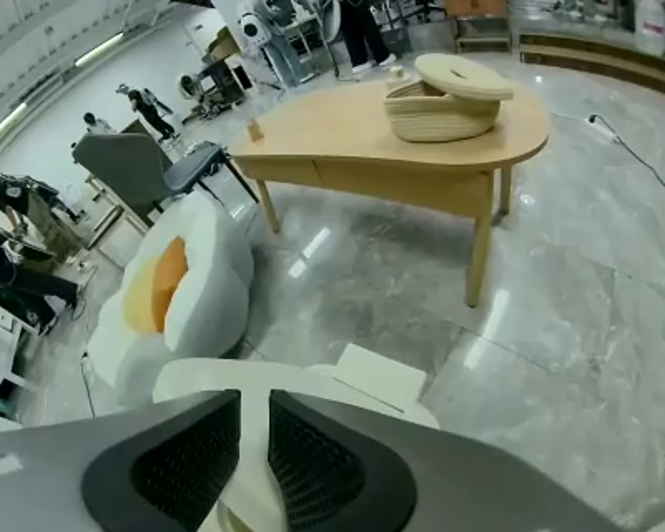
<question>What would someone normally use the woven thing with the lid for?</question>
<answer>It is normally used for storing small household items.</answer>
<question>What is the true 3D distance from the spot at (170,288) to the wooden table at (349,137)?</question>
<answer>24.1 inches.</answer>
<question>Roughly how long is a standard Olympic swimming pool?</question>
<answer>A standard Olympic swimming pool is 50 metres long.</answer>
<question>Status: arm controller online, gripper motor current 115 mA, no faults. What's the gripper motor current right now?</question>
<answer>The gripper motor current is 115 mA.</answer>
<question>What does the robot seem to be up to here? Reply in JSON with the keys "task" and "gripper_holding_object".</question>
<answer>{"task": "unclear, the gripper is facing a room with furniture", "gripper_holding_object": false}</answer>
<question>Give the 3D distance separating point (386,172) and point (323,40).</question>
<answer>152.8 inches.</answer>
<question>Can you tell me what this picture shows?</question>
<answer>A gripper's view of a bright indoor space with a shiny grey floor, some furniture, and people and equipment in the background.</answer>
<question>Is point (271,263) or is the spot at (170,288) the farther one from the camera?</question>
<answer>Point (271,263).</answer>
